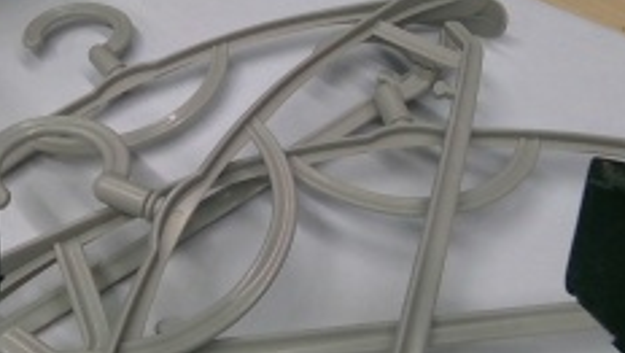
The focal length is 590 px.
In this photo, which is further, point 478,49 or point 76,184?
point 478,49

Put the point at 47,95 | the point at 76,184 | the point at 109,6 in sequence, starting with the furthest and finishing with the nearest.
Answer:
the point at 109,6 > the point at 47,95 > the point at 76,184

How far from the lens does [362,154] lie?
0.30 m

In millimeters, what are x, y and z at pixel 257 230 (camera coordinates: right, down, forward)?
(-26, 24, 267)

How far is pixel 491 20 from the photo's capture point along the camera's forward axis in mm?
370

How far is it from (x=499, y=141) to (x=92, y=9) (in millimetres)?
251

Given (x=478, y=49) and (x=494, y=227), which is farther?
(x=478, y=49)

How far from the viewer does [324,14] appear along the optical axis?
0.35 m

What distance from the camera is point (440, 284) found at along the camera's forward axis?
25.9 centimetres

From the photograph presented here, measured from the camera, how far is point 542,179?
11.98 inches

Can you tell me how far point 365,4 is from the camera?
0.36 metres

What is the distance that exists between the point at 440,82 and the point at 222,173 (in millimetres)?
142

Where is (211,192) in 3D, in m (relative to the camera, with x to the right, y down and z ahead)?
(-0.046, 0.007, 0.264)

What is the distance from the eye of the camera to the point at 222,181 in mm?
266

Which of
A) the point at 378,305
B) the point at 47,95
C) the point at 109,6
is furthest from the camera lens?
the point at 109,6

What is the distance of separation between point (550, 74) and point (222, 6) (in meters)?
0.20

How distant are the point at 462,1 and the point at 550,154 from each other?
112 mm

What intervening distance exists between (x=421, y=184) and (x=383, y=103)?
0.145 feet

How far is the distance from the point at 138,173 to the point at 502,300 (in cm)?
17.0

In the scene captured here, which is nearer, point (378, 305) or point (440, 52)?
point (378, 305)

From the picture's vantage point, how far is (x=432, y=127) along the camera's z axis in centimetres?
29.0

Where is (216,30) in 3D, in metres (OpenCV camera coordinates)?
(-0.061, -0.092, 0.361)

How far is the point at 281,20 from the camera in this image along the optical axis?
346 millimetres
